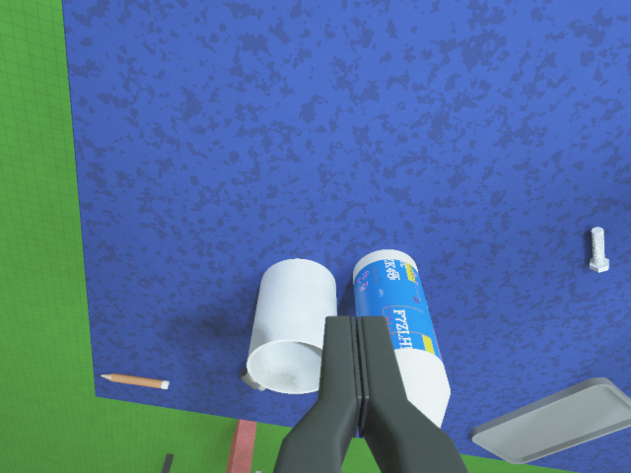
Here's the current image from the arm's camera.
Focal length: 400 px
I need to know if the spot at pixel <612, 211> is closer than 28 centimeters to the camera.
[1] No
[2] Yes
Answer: 1
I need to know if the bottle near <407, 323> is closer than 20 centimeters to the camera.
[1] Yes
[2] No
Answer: 2
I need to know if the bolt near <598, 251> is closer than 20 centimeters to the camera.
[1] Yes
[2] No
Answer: 2
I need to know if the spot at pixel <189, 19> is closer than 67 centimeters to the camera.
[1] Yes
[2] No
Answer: 1
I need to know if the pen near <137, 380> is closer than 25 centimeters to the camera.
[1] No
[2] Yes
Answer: 1
